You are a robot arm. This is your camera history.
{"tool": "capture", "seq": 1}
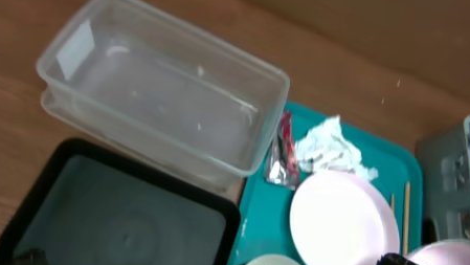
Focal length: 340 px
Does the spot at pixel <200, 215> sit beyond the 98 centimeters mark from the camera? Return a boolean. False
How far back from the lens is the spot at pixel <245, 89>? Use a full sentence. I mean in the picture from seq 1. Relative to the camera, the spot at pixel <245, 89> sits at a depth of 57.7 centimeters.
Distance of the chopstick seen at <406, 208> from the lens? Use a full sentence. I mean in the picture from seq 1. The photo places the chopstick seen at <406, 208> at a depth of 59.6 centimeters.
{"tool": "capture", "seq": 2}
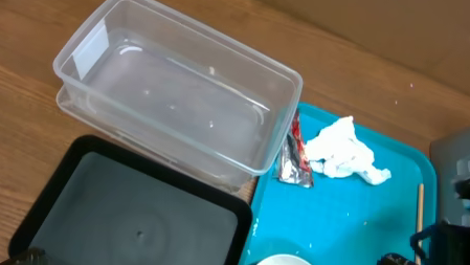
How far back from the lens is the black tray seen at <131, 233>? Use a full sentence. From where the picture was taken, the black tray seen at <131, 233> is about 45.2 centimeters away.
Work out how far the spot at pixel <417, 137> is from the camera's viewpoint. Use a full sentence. The photo places the spot at pixel <417, 137> at a depth of 67.1 centimeters.
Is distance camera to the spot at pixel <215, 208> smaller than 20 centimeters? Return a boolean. False
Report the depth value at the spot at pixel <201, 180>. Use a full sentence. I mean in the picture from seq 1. The spot at pixel <201, 180> has a depth from the camera of 50.8 centimeters.
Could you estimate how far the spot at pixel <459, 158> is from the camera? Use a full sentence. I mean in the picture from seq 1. Measured from the camera, the spot at pixel <459, 158> is 57.7 centimeters away.
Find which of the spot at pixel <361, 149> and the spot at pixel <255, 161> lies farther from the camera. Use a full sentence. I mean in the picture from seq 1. For the spot at pixel <361, 149> versus the spot at pixel <255, 161>, the deeper object is the spot at pixel <361, 149>.
